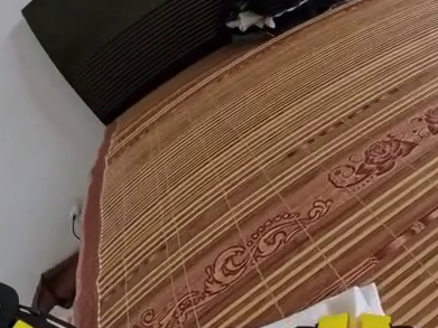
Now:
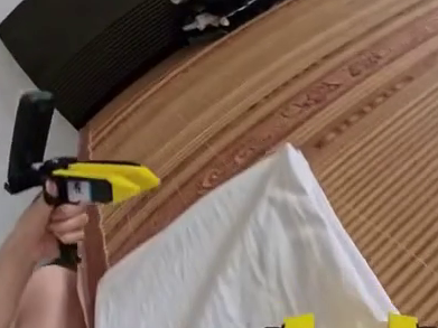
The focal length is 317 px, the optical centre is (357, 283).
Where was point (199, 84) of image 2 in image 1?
[235, 100]
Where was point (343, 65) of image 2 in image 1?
[418, 108]
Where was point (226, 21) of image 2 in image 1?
[273, 23]
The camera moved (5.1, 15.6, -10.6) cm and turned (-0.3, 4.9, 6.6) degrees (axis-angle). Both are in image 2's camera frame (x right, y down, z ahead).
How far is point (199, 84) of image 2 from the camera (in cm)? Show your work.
Match in image 1: (235, 100)
Lens distortion: too large to triangulate
Depth ≈ 68.3 cm
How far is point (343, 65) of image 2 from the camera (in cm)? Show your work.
Match in image 1: (418, 108)
Lens distortion: too large to triangulate
Depth ≈ 52.7 cm
